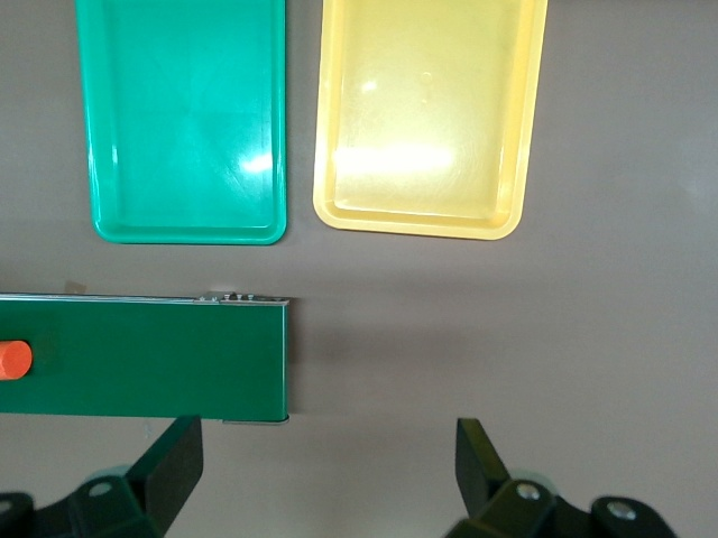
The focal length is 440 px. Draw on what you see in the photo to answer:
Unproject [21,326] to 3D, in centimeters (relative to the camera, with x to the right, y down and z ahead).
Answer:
(-41.9, 6.9, 53.0)

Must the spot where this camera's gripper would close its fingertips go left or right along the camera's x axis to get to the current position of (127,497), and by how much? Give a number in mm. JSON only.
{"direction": "left", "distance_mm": 47}

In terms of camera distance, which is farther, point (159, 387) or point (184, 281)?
point (184, 281)

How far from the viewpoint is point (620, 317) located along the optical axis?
0.59 m

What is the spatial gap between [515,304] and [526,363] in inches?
3.41

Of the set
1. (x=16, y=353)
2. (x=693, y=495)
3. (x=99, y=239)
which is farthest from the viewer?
(x=693, y=495)

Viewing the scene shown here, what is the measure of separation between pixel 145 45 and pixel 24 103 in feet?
0.58

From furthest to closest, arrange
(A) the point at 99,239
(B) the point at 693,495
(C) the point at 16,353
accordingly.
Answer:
(B) the point at 693,495 > (A) the point at 99,239 > (C) the point at 16,353

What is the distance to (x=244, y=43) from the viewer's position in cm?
54.5

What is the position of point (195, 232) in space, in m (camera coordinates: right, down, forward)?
(-0.219, -0.051, 0.571)

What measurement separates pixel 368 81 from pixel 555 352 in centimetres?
44.2

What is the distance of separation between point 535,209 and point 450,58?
0.22 meters

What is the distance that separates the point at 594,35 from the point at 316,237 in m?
0.43

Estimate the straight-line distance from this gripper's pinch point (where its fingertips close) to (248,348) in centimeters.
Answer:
39.5

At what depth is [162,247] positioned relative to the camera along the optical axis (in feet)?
1.92

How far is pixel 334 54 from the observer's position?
20.97 inches

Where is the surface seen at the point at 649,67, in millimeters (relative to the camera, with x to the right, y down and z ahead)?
(363, -257, 543)

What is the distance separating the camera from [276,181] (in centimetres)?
56.2

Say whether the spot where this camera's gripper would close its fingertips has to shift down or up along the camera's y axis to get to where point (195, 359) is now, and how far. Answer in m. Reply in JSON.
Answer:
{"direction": "down", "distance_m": 0.050}

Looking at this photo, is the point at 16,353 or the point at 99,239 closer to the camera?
the point at 16,353

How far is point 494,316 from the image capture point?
59.2 cm

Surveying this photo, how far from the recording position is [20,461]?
0.63m

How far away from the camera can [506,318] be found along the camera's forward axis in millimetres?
592

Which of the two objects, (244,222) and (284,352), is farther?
(244,222)

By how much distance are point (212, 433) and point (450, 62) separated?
600 mm

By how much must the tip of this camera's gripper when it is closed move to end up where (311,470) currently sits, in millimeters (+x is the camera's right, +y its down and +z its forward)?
(-63, 230, 463)

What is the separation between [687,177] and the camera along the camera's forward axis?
562 mm
